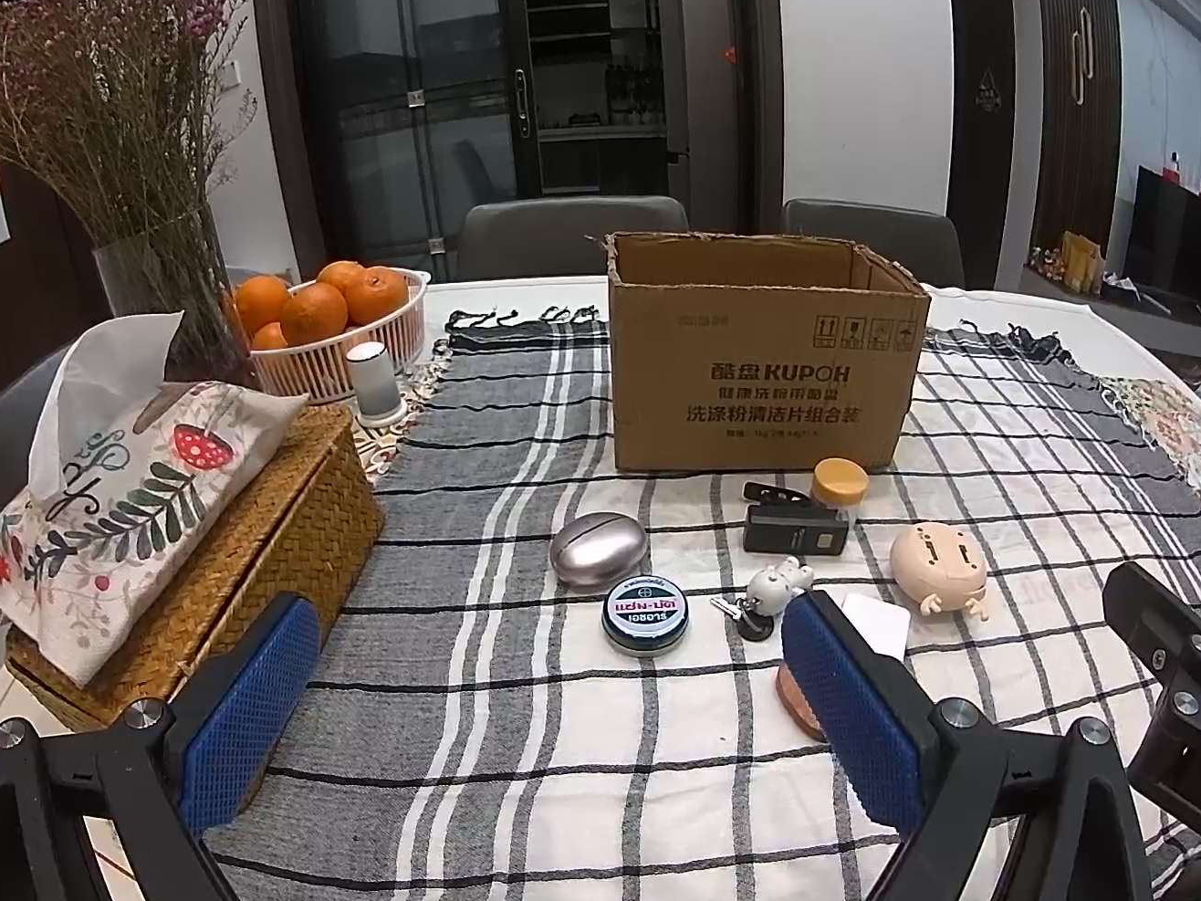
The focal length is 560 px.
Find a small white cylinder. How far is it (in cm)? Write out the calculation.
Position in the image: (380, 382)
Opposite edges: (365, 343), (385, 426)
Apparent span = √((385 - 365)² + (426 - 343)²) = 85 px
Actual span ≈ 8.1 cm
Depth = focal length · actual span / apparent span = 560 · 8.1 / 85 = 53.4 cm
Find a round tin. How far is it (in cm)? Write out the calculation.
Position in the image: (646, 612)
Opposite edges: (600, 614), (689, 614)
Apparent span = 689 - 600 = 89 px
Actual span ≈ 4.9 cm
Depth = focal length · actual span / apparent span = 560 · 4.9 / 89 = 30.8 cm
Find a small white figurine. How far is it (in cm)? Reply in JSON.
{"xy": [777, 585], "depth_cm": 28.8}
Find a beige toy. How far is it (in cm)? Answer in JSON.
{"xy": [938, 570], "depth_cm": 26.7}
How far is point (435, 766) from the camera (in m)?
0.245
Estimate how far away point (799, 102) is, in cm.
126.9
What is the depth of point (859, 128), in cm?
127.5
